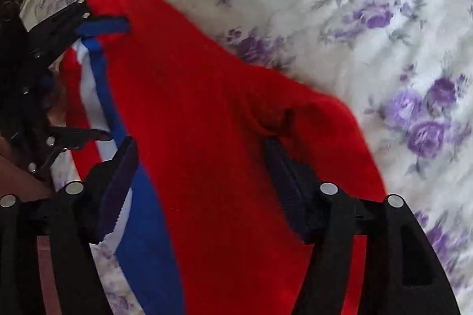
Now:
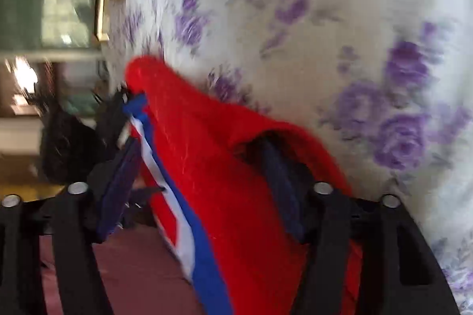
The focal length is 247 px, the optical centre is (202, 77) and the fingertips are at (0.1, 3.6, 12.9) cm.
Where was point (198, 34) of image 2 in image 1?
out of view
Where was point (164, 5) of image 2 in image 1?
out of view
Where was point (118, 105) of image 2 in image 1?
[70, 23]
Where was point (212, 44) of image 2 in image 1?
[255, 4]
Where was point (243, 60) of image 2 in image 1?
[294, 33]
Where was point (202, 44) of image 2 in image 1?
out of view
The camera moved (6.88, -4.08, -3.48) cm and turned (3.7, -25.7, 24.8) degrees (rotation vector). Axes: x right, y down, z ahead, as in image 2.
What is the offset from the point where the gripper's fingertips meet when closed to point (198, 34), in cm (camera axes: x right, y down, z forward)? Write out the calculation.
Same point in image 1: out of view, so can't triangulate
Depth ≈ 18.0 cm
Right of the camera = (x - centre x) × depth / focal length = (198 - 202) × 18.0 / 247 = -0.3 cm
Down from the camera = (y - centre y) × depth / focal length = (34 - 77) × 18.0 / 247 = -3.1 cm
From the fingertips = (right, down, depth) - fingertips = (-0.3, -3.1, 18.0) - (0.1, 3.6, 12.9) = (-0.4, -6.7, 5.1) cm
Between the fingers? no
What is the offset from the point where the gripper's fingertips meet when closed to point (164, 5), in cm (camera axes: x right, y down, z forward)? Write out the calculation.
Same point in image 1: out of view, so can't triangulate
Depth ≈ 26.6 cm
Right of the camera ≈ -4.3 cm
Down from the camera ≈ -8.1 cm
From the fingertips = (right, down, depth) - fingertips = (-4.3, -8.1, 26.6) - (0.1, 3.6, 12.9) = (-4.4, -11.7, 13.7) cm
Between the fingers? no
